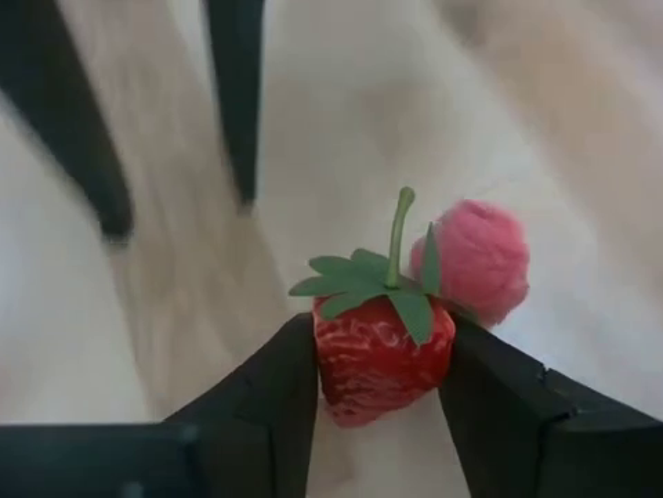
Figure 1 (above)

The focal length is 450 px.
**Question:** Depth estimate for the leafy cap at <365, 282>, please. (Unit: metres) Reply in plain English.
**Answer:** Its depth is about 0.099 m.

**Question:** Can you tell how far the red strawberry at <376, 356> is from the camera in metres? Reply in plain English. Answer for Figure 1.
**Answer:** Estimated at 0.090 m.

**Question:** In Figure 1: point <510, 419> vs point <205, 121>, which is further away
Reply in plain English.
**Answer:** Point <205, 121> is the more distant one.

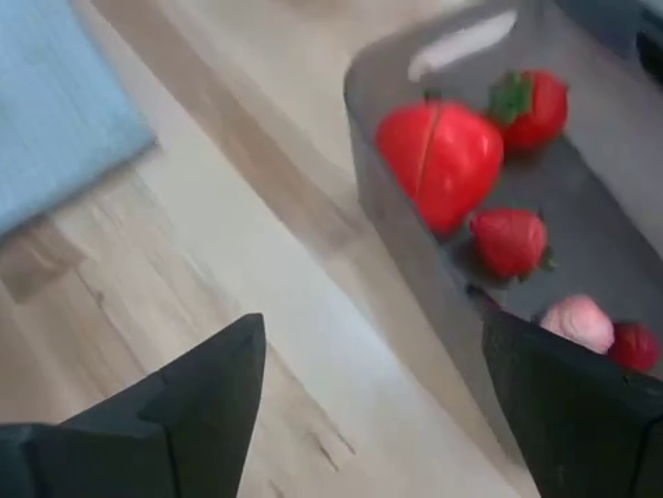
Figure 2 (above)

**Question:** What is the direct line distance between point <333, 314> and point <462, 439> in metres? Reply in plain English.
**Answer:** Looks like 0.083 m.

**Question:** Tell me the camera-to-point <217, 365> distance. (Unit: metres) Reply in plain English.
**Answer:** 0.076 m, roughly.

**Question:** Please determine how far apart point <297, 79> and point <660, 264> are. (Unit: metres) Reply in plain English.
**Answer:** My estimate is 0.225 m.

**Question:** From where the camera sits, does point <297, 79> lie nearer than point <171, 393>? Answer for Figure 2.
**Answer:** no

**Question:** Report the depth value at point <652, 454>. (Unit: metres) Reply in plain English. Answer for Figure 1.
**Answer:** Close to 0.041 m.

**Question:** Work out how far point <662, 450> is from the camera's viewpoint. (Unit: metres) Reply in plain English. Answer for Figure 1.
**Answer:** Maybe 0.040 m.

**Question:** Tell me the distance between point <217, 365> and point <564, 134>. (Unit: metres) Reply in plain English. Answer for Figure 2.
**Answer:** It's about 0.251 m.

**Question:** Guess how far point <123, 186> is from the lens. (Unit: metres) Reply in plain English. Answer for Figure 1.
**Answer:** That's 0.096 m.

